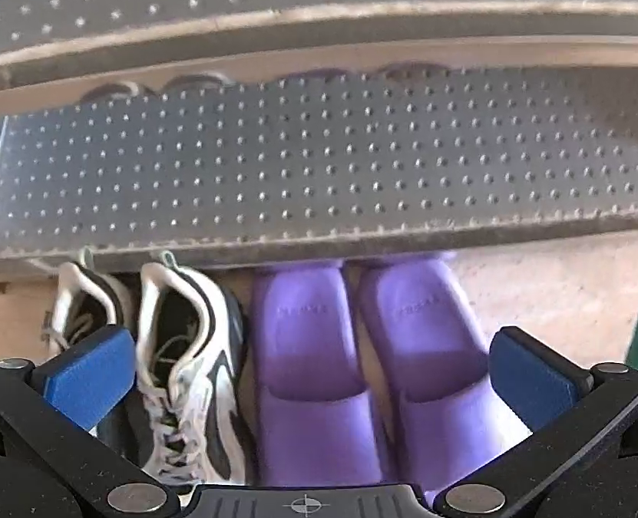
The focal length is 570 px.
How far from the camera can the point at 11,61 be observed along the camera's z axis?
0.783ft

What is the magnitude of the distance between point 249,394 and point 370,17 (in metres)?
0.333

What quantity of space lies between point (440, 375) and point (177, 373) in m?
0.203

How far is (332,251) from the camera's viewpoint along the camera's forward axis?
1.551 ft

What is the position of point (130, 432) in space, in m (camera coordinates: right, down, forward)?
(-0.150, 0.142, 0.431)

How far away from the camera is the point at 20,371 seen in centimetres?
9.4

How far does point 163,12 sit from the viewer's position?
240 mm

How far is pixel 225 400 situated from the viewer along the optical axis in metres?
0.428

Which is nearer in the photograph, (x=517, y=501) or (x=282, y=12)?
(x=517, y=501)

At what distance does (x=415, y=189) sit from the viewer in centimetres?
48.0

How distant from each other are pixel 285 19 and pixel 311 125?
278 mm

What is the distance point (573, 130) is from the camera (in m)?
0.491

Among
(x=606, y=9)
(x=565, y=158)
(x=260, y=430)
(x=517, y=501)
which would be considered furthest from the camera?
(x=565, y=158)

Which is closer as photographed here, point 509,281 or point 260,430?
point 260,430

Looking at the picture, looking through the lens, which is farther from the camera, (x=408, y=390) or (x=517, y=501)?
(x=408, y=390)

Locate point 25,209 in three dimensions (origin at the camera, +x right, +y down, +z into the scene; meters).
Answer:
(-0.282, -0.043, 0.502)

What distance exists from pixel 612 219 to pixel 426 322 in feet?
0.623

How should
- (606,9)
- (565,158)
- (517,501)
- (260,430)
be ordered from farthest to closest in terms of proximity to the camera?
(565,158)
(260,430)
(606,9)
(517,501)

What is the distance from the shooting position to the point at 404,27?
229 millimetres

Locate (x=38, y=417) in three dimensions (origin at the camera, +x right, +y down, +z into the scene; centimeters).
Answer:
(-4.3, 2.6, 8.0)

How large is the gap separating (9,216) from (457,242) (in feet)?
1.371

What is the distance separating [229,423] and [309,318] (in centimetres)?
10.8

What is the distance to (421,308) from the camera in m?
0.469
